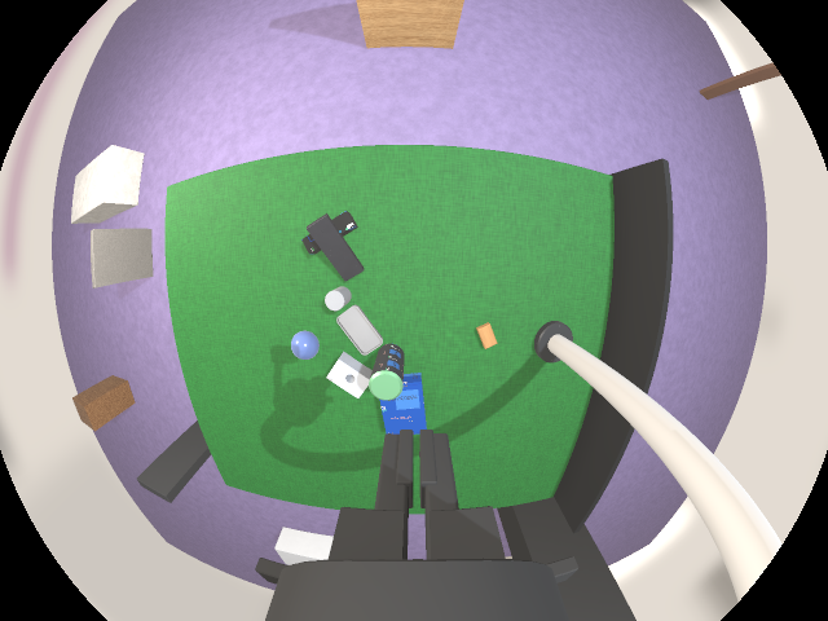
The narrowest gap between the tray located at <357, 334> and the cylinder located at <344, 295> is 9 millimeters.
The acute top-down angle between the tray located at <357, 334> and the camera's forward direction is 31°.
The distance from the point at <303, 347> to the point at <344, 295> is 126 millimeters.
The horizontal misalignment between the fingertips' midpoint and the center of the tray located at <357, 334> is 114 millimeters.
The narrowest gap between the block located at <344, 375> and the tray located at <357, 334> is 22 millimeters.
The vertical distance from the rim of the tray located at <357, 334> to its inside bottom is 8 millimeters.
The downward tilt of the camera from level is 78°.
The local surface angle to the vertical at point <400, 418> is 90°.
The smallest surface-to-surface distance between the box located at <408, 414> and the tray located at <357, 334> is 56 millimeters.
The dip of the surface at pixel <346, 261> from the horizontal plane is 27°.
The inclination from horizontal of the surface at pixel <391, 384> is 1°.
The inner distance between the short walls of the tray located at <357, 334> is 89 millimeters.
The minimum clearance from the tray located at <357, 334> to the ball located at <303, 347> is 51 millimeters.
